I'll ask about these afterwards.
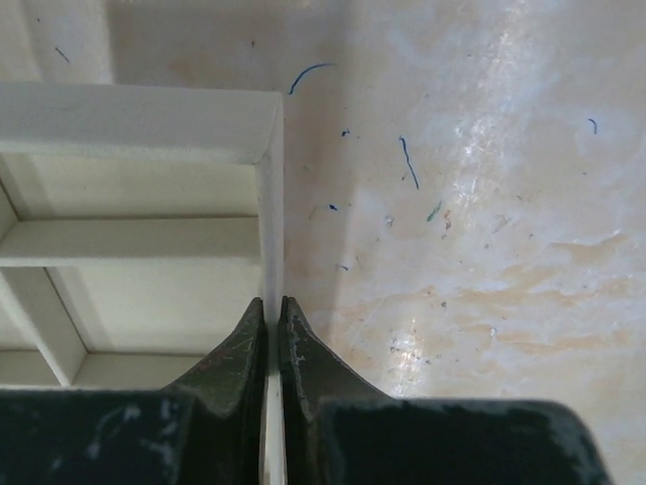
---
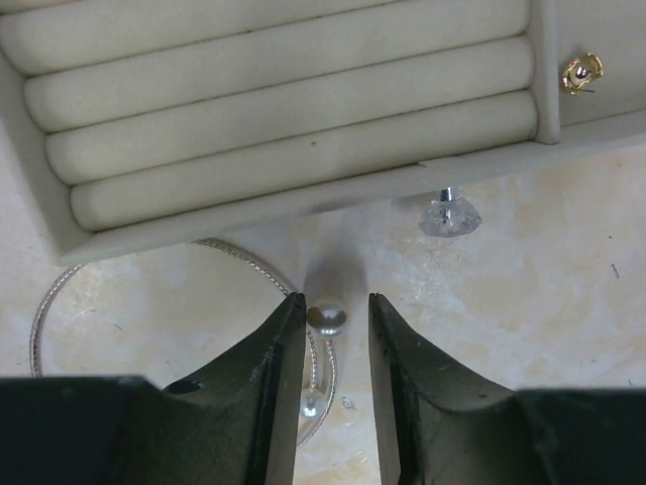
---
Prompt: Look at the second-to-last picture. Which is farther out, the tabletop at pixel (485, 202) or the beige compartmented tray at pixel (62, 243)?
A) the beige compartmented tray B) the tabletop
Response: B) the tabletop

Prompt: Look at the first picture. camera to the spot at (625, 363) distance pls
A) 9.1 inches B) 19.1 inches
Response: A) 9.1 inches

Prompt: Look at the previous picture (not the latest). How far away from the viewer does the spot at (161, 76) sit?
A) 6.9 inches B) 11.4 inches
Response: A) 6.9 inches

